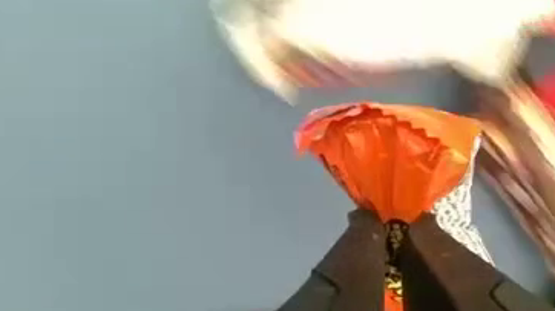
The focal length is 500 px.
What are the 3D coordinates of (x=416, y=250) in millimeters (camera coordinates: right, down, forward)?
(25, 17, 85)

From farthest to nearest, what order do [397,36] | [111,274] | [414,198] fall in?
[111,274], [397,36], [414,198]

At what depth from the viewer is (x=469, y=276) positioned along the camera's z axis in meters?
0.071

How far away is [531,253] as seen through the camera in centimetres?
18.9

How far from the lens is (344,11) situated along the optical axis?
142mm

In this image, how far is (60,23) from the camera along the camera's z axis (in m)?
0.152

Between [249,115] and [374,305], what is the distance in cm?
10.7

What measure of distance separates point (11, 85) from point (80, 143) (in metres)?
0.024

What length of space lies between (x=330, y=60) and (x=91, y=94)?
0.071 m

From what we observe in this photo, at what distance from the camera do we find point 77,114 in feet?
0.510

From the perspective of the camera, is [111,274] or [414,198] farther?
[111,274]

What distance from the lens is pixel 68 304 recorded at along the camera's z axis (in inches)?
6.34

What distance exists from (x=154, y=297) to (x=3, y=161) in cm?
5.9

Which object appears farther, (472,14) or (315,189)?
(315,189)

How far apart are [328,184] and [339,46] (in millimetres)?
52

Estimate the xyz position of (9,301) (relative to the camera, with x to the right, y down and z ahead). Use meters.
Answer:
(-0.077, 0.042, 0.158)

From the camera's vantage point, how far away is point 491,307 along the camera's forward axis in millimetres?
62

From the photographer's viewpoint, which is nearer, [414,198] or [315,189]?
[414,198]

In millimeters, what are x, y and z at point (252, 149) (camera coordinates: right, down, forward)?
(-7, -2, 166)

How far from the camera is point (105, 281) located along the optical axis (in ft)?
0.533

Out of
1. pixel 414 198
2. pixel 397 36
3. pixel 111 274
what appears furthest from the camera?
pixel 111 274

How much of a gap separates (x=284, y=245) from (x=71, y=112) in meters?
0.078

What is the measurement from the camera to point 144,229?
163 millimetres
